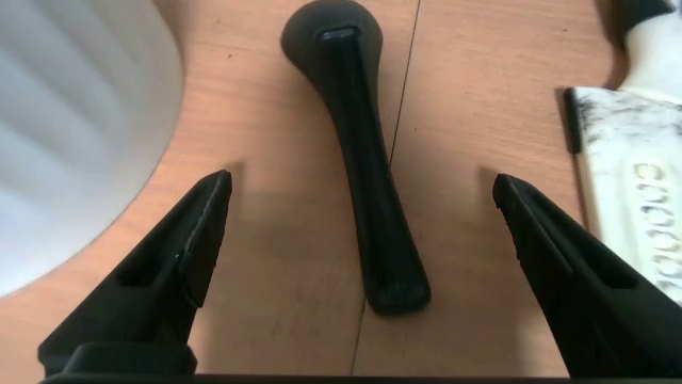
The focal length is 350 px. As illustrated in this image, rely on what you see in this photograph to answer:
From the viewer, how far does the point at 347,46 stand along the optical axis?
5.28 inches

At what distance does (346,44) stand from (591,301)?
11.3 centimetres

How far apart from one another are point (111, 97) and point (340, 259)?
0.092 meters

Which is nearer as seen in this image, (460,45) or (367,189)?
(367,189)

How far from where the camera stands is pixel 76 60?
9.5 centimetres

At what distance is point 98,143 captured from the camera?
10.9 cm

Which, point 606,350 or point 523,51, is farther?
point 523,51

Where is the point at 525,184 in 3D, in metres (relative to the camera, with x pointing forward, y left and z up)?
(0.110, -0.060, 0.002)

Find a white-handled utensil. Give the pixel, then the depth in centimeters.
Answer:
(629, 182), 12.6 centimeters

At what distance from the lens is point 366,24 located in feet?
0.461

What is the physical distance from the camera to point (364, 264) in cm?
11.7

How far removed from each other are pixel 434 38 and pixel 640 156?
0.331ft

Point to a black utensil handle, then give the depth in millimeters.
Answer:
(362, 182), 123 millimeters

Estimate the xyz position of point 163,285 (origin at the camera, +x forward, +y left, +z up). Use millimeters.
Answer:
(75, 38, -20)

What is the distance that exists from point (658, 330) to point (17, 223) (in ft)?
0.504

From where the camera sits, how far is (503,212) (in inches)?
4.79

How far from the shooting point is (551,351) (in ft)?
0.367

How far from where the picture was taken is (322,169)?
0.451 ft
